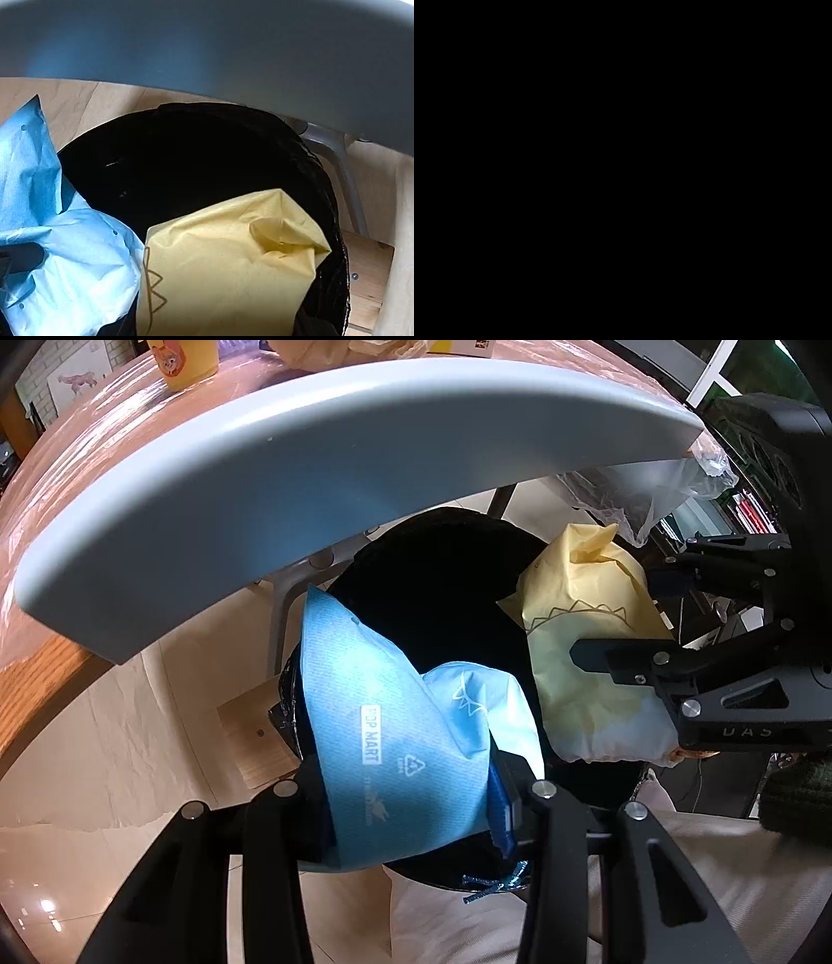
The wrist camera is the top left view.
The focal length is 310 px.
far object the black-lined trash bin near <211, 149> vs the yellow bag near <226, 287>: black-lined trash bin
distance camera to the spot at pixel <121, 66> (metres): 0.076
viewer distance to the spot at pixel <265, 144> (metres): 0.194
larger camera distance the spot at pixel <120, 333> or the spot at pixel <209, 174>: spot at pixel <209, 174>
the spot at pixel <77, 266> z distance from camera (metres): 0.134
the black-lined trash bin near <211, 149> → the yellow bag near <226, 287> length (metres): 0.152
